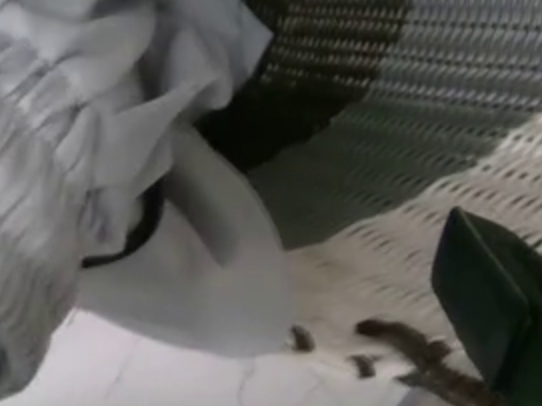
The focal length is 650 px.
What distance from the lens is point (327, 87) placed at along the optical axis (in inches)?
23.90

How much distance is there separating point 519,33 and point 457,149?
4.74 inches

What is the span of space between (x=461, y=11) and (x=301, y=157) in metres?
0.176

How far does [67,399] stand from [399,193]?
1.435 feet

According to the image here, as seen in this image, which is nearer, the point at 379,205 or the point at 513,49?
the point at 379,205

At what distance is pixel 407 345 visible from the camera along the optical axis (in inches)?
9.82

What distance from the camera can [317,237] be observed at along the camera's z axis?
39.3 centimetres

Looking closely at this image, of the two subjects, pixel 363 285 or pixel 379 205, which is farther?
pixel 379 205

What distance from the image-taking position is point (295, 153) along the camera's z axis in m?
0.549

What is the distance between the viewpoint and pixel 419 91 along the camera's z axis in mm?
554

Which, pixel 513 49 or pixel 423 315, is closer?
pixel 423 315

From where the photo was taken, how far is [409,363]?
0.784 ft

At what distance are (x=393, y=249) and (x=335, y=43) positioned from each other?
310 mm

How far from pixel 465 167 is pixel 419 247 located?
11.0cm

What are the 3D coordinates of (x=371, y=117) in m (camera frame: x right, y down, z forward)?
(0.077, -0.068, 0.553)

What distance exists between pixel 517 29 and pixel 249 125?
218mm

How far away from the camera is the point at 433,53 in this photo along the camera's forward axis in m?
0.574

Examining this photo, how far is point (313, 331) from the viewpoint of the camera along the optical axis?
244 mm

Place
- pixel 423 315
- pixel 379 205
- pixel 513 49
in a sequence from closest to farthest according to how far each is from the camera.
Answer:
pixel 423 315 → pixel 379 205 → pixel 513 49

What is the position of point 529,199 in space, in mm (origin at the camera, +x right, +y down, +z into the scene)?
(139, -1, 389)

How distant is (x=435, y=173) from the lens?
0.450 metres

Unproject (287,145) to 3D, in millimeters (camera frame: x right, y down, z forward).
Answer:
(11, -48, 563)

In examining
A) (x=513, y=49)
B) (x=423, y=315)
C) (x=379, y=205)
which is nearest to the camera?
(x=423, y=315)
